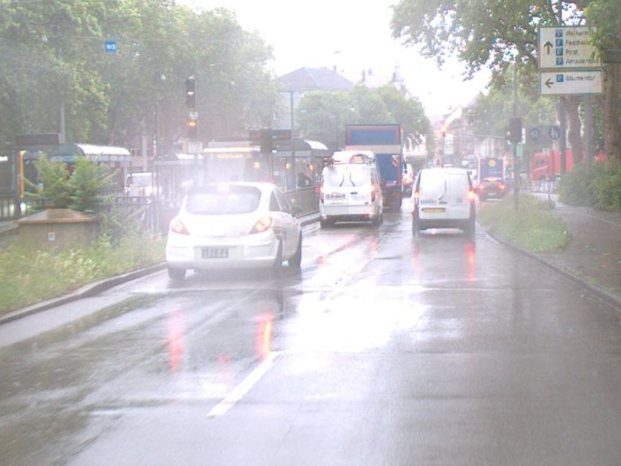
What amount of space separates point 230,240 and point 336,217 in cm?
2279

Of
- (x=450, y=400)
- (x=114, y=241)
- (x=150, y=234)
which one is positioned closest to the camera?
(x=450, y=400)

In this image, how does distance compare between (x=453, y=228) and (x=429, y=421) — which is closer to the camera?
(x=429, y=421)

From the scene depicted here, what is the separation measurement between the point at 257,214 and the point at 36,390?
9326mm

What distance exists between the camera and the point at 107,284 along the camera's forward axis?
1832 cm

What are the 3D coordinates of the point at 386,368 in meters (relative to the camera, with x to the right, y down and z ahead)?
(0.62, 1.05, 10.38)

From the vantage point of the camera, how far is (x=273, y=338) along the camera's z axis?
18.9m

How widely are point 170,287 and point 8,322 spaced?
14.6 ft

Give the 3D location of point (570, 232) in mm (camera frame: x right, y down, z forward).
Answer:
(6161, 5, 29492)

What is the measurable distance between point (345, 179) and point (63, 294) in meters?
25.1

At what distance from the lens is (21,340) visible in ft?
42.9

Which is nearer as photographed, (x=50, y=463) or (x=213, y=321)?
(x=50, y=463)

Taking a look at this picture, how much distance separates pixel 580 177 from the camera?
191ft

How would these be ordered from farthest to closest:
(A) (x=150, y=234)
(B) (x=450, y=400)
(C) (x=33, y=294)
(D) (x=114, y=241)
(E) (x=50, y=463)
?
1. (D) (x=114, y=241)
2. (A) (x=150, y=234)
3. (C) (x=33, y=294)
4. (B) (x=450, y=400)
5. (E) (x=50, y=463)

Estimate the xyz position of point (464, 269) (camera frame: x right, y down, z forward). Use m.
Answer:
(4.16, 0.94, 33.93)

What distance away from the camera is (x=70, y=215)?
76.2ft

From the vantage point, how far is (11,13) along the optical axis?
64.4 metres

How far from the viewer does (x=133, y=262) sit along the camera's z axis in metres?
20.6

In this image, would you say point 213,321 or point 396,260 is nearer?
point 213,321

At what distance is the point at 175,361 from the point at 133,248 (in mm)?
3395

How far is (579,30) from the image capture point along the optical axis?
115 feet

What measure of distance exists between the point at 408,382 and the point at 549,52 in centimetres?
2704

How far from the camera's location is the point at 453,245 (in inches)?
1338
